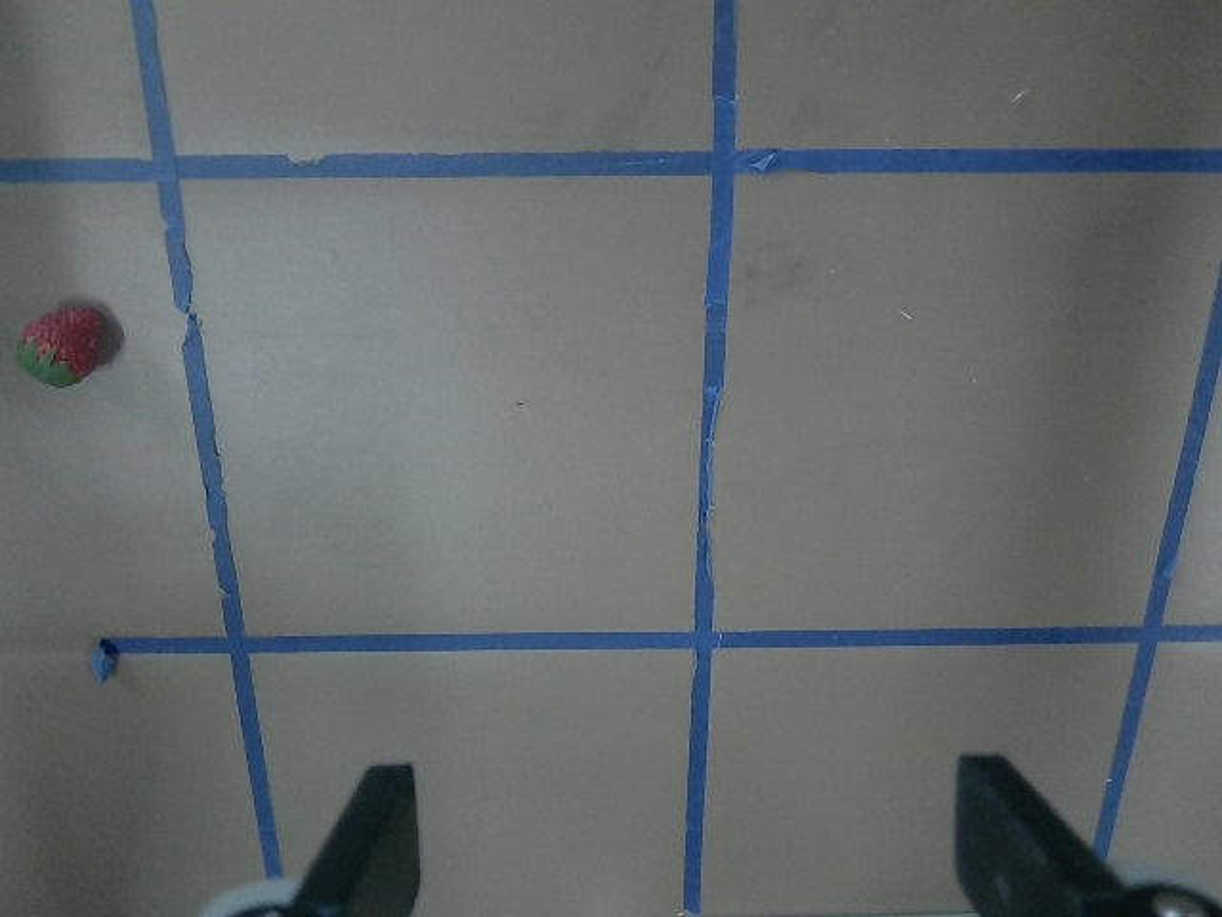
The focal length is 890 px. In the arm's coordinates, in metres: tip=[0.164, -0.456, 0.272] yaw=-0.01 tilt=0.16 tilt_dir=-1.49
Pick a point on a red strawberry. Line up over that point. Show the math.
Red strawberry: at (58, 348)
Going straight down, the gripper lands at: (633, 431)
Error right in the image ≈ -0.250 m
Error up in the image ≈ 0.051 m
Image right, in the arm's axes = (cos(yaw), sin(yaw)) = (cos(-0.01), sin(-0.01)) = (1.000, -0.010)
Image up, in the arm's axes = (-sin(yaw), cos(yaw)) = (0.010, 1.000)
Move = error right * image right + error up * image up = -0.250 * (1.000, -0.010) + 0.051 * (0.010, 1.000) = (-0.249, 0.053) m
Goal = tip + move = (0.164, -0.456) + (-0.249, 0.053) = (-0.085, -0.403) m
Distance to move = sqrt((-0.249)^2 + 0.053^2) = 0.255 m
Lined up to begin with (within 0.02 m)? 0.255 >= 0.02, so no
